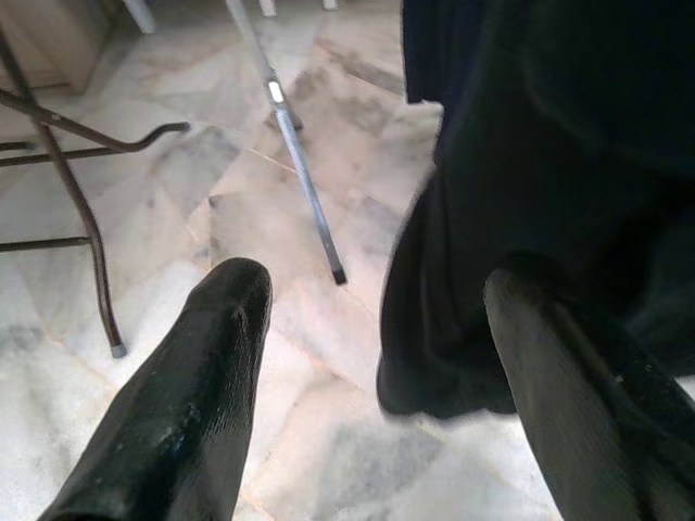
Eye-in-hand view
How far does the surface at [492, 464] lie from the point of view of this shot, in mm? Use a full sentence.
The surface at [492, 464] appears at a camera distance of 697 millimetres.

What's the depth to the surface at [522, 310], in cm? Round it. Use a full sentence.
The camera sees the surface at [522, 310] at a depth of 8 centimetres.

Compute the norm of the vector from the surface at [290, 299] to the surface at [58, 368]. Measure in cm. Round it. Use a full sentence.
The distance from the surface at [290, 299] to the surface at [58, 368] is 48 centimetres.

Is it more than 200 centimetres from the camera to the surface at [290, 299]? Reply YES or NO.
NO

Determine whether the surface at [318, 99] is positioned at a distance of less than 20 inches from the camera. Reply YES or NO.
NO

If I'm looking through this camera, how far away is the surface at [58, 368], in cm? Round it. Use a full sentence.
The surface at [58, 368] is at a depth of 86 centimetres.

